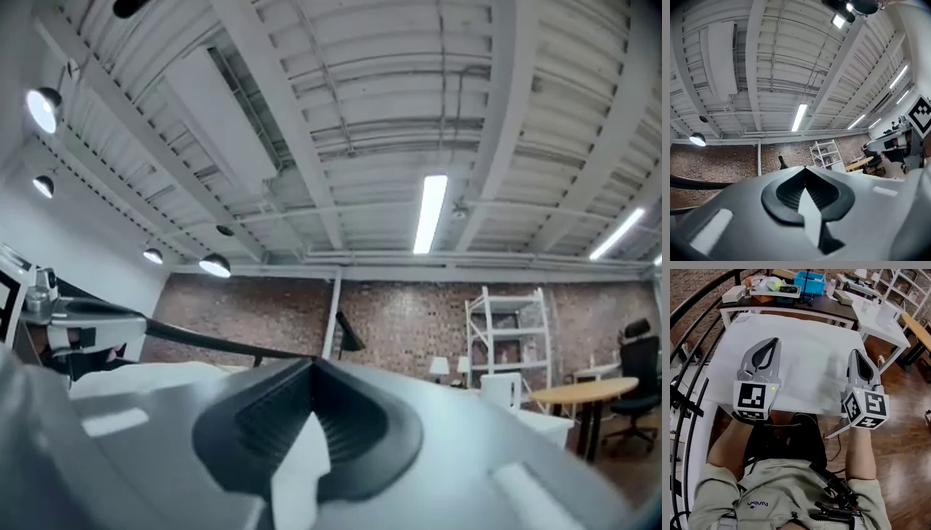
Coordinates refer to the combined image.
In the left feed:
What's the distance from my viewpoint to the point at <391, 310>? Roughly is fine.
2.95 m

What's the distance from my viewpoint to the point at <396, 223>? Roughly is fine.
2.79 m

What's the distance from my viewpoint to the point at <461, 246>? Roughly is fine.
2.42 m

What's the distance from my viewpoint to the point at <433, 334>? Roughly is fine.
2.59 m

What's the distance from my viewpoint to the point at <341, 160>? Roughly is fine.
2.00 m

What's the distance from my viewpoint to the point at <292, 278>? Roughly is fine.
3.72 m

